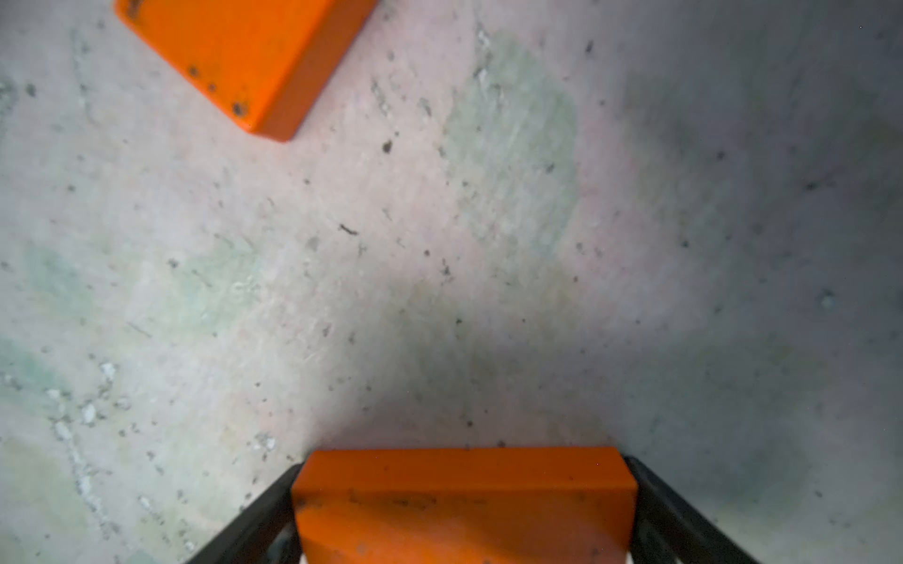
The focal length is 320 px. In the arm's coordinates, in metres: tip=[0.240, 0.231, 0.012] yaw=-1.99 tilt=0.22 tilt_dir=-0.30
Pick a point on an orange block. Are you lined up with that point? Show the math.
Orange block: at (487, 506)
Going straight down, the gripper lands at: (457, 473)
Gap right in the image ≈ 0.008 m
Gap up in the image ≈ 0.007 m (measured parallel to the ground, though from here the point appears below the landing spot)
Image right, in the arm's axes = (cos(yaw), sin(yaw)) = (cos(-1.99), sin(-1.99)) = (-0.407, -0.913)
Image up, in the arm's axes = (-sin(yaw), cos(yaw)) = (0.913, -0.407)
Move = gap right × image right + gap up × image up = 0.008 × (-0.407, -0.913) + 0.007 × (0.913, -0.407) = (0.003, -0.010) m
Target = tip + move = (0.240, 0.231) + (0.003, -0.010) = (0.243, 0.221) m
Distance to move = √(0.003² + (-0.010)²) = 0.010 m
Lined up (within 0.02 m)? 0.010 < 0.02, so yes
